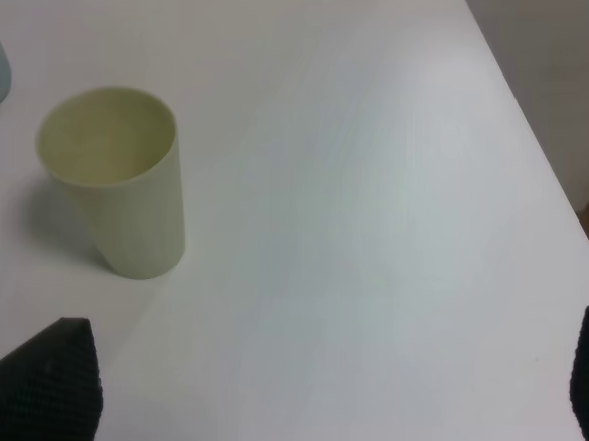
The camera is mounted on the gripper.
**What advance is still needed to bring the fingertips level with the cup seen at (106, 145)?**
approximately 24.6 cm

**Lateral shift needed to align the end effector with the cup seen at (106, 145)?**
left: 12.0 cm

